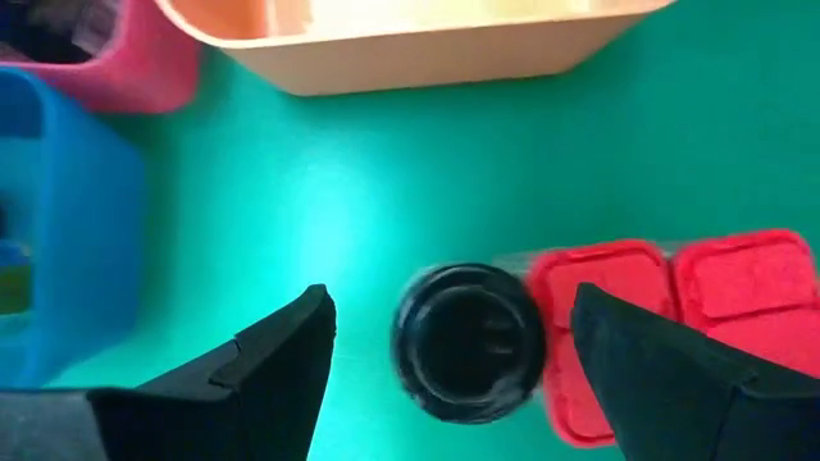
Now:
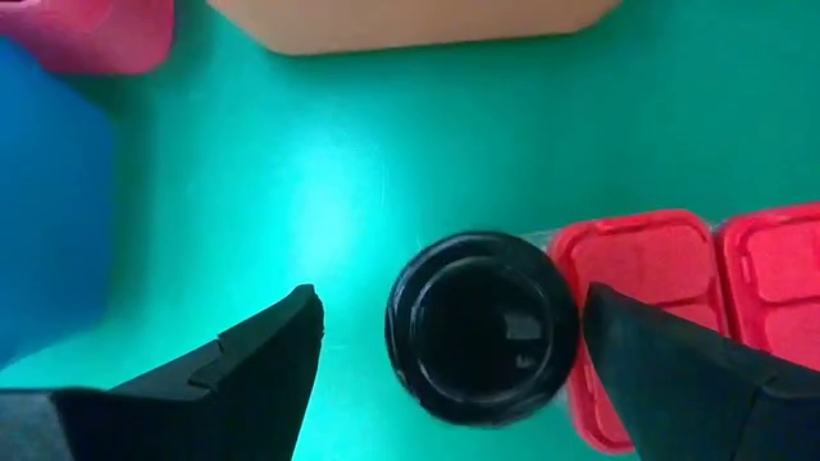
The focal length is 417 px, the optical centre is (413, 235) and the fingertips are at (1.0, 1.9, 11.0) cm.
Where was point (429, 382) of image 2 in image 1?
[425, 385]
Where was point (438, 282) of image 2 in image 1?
[435, 305]
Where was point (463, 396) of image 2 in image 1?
[452, 397]
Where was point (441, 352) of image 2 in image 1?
[436, 361]
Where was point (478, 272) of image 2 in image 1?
[468, 297]
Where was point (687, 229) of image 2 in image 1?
[644, 257]
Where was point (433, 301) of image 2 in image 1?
[432, 319]
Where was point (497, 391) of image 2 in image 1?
[482, 393]
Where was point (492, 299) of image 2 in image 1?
[478, 319]
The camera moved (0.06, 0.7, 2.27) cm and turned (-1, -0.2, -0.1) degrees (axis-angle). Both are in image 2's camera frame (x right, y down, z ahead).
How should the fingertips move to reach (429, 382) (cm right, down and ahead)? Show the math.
Same point in image 1: (425, 385)
Lens distortion: small
Without the rotation = (425, 385) rotated by (1, 0.2, 0.1) degrees = (426, 377)
Disparity in y = 377 - 382 = -5 px, too small to triangulate
Depth ~ 9.4 cm
Right of the camera = (x - centre x) * depth / focal length = (429 - 413) * 9.4 / 417 = 0.4 cm
Down from the camera = (y - centre y) * depth / focal length = (382 - 235) * 9.4 / 417 = 3.3 cm
From the fingertips = (right, down, depth) - fingertips = (0.4, 3.3, 9.4) - (1.0, 1.9, 11.0) = (-0.6, 1.4, -1.6) cm
Between the fingers? yes
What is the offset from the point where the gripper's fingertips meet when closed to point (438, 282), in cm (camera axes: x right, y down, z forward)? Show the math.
Same point in image 1: (435, 305)
Lens distortion: small
Without the rotation = (435, 305) rotated by (1, 0.2, 0.1) degrees = (436, 298)
Disparity in y = 298 - 282 = 16 px
Pixels from centre = 298 - 235 = 63 px
Depth = (focal length * move down - pixels from centre * move ahead) / disparity = (417 * 0.7 - 63 * 2.27) / 16 = (291.9 - 143.01) / 16 = 148.89 / 16 = 9.3 cm
Right of the camera = (x - centre x) * depth / focal length = (438 - 413) * 9.3 / 417 = 0.6 cm
Down from the camera = (y - centre y) * depth / focal length = (282 - 235) * 9.3 / 417 = 1.0 cm
From the fingertips = (right, down, depth) - fingertips = (0.6, 1.0, 9.3) - (1.0, 1.9, 11.0) = (-0.4, -0.9, -1.7) cm
Between the fingers? maybe
